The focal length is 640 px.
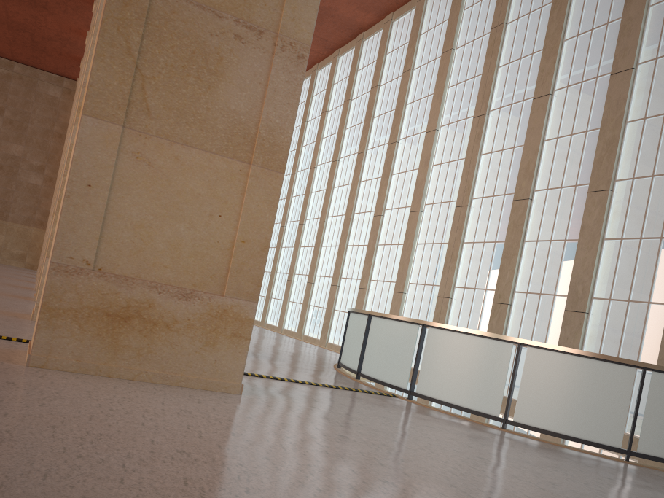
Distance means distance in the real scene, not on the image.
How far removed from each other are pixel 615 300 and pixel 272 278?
27497 millimetres

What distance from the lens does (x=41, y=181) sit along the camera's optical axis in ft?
191

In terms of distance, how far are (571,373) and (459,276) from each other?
12312 millimetres

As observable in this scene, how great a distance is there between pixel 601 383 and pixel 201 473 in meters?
8.45

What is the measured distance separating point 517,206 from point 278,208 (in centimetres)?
2502

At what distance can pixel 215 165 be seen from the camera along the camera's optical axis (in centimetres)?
985

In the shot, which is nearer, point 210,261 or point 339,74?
point 210,261

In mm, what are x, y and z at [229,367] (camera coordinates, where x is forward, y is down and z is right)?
(9874, 1824, -1577)

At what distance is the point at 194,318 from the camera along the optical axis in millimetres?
9663

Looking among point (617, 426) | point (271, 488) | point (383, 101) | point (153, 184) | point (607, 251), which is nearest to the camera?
point (271, 488)

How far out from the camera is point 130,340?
9276 millimetres

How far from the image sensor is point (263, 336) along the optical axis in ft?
87.8

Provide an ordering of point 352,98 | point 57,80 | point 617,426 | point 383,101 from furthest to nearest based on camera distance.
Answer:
point 57,80 → point 352,98 → point 383,101 → point 617,426

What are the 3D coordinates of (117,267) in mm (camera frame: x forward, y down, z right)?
(9254, 275, -3058)

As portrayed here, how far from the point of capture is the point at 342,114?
37.3 metres

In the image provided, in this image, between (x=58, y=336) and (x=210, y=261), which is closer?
(x=58, y=336)

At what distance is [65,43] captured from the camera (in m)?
50.0

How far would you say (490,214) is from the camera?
75.3 feet

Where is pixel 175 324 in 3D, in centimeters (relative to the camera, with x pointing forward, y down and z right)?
(955, 113, -233)

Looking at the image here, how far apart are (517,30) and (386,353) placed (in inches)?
589

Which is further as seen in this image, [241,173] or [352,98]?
[352,98]

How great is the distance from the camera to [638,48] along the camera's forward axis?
18.5m

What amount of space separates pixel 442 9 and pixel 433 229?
1052cm
